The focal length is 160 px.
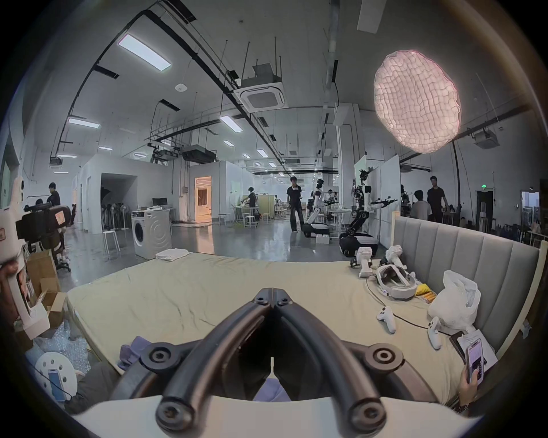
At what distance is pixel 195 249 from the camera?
10.354ft

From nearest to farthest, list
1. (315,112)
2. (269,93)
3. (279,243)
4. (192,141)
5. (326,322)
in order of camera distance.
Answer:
(326,322), (269,93), (279,243), (315,112), (192,141)

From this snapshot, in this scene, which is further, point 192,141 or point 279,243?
point 192,141

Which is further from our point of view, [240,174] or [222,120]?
[240,174]

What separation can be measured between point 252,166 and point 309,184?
2979 mm

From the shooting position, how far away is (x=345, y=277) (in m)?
0.892

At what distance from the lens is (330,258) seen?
101.51 inches

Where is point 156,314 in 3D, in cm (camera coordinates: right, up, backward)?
(-49.1, -39.9, -48.3)

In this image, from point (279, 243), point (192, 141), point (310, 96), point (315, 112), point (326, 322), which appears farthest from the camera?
point (192, 141)

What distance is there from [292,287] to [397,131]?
149.5 cm

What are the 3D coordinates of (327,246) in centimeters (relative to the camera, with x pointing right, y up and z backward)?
(114.8, -58.6, -332.4)

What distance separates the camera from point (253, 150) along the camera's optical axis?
7587 mm

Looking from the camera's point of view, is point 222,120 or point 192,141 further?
point 192,141

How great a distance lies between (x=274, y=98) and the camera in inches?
113.52

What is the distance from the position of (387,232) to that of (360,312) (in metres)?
2.873

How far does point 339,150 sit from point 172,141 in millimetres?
7281

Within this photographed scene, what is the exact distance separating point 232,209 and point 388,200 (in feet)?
20.887

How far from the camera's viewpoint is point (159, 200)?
6281 millimetres

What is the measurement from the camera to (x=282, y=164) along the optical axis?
767.3 cm

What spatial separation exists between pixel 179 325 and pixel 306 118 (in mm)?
8205

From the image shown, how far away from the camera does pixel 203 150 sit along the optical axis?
630.1 centimetres

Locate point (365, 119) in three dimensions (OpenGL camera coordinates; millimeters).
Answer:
(4105, 4481, -5618)

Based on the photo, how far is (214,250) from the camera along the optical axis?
3.158m
